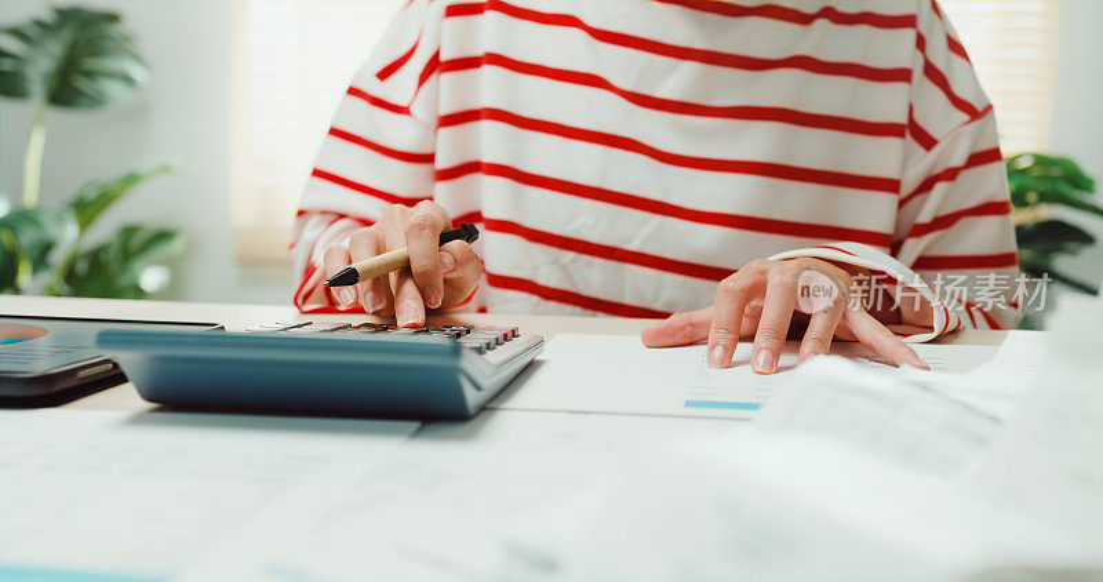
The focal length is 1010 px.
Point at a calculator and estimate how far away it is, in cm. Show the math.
Pixel: (324, 367)
Endpoints: (97, 342), (523, 367)
Apparent size = √((523 - 97)² + (367 - 342)²) = 427 px
Actual size ≈ 16.7 cm
Depth = focal length × actual size / apparent size = 1010 × 16.7 / 427 = 39.5 cm
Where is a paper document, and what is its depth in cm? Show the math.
Pixel: (717, 388)
Endpoints: (490, 404), (1040, 363)
Apparent size = √((1040 - 490)² + (404 - 363)²) = 552 px
Actual size ≈ 26.5 cm
Depth = focal length × actual size / apparent size = 1010 × 26.5 / 552 = 48.5 cm
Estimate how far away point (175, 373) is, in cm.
40.1
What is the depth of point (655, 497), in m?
0.278
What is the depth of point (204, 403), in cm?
41.6
